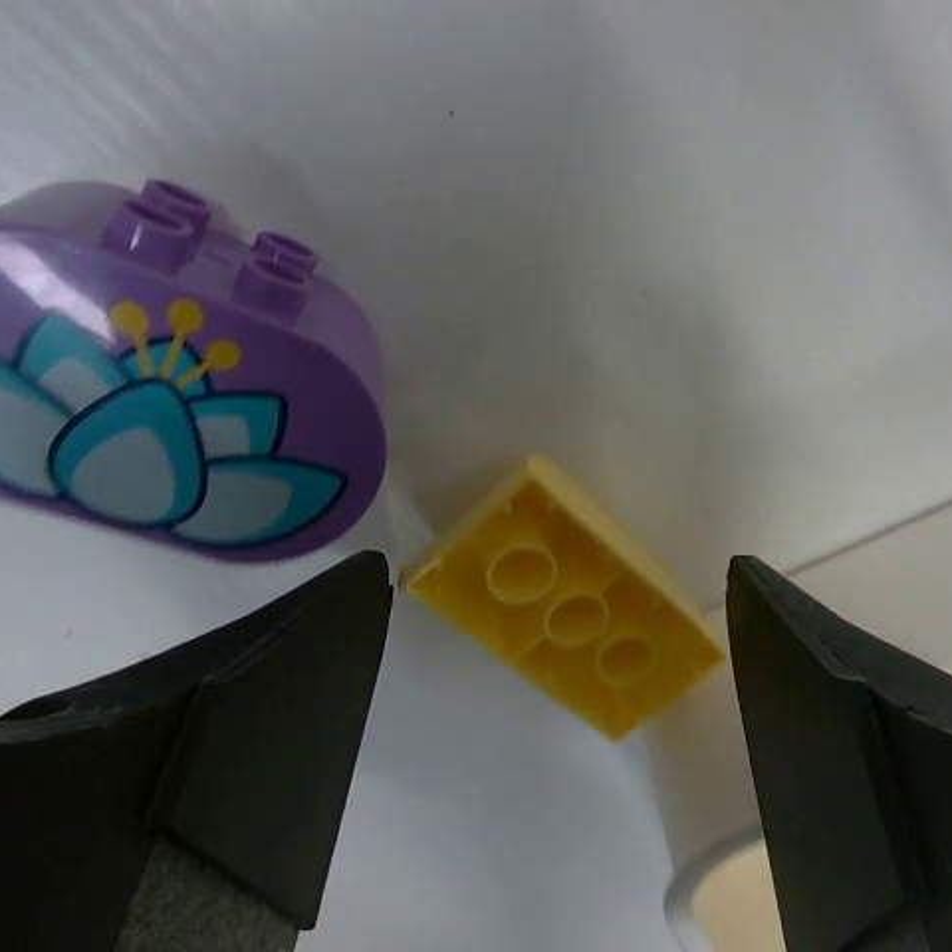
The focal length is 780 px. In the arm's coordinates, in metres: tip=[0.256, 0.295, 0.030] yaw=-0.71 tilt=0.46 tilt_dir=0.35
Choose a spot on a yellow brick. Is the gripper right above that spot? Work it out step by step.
Yellow brick: at (566, 621)
Where the gripper would land: (554, 570)
Offset right in the picture ≈ 0.001 m
Offset up in the picture ≈ -0.010 m
Picture right, in the arm's axes = (cos(yaw), sin(yaw)) = (cos(-0.71), sin(-0.71)) = (0.758, -0.652)
Picture up, in the arm's axes = (-sin(yaw), cos(yaw)) = (0.652, 0.758)
Move = offset right × picture right + offset up × picture up = 0.001 × (0.758, -0.652) + (-0.010) × (0.652, 0.758) = (-0.006, -0.008) m
New position = tip + move = (0.256, 0.295) + (-0.006, -0.008) = (0.250, 0.287) m
Length of the move = √((-0.006)² + (-0.008)²) = 0.010 m
Lined up (within 0.02 m)? 0.010 < 0.02, so yes
